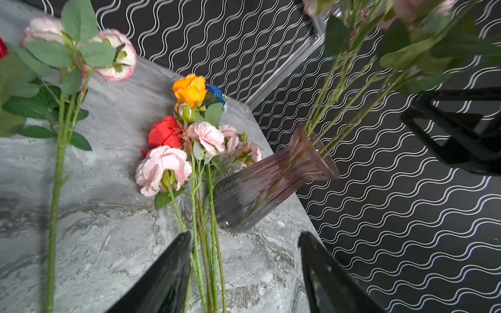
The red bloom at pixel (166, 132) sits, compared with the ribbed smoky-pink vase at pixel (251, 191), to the left in the photo.
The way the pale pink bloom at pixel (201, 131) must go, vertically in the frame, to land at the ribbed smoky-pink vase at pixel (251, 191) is down.
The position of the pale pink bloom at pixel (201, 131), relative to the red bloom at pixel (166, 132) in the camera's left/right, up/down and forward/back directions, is 6 cm right, 0 cm up and 0 cm back.
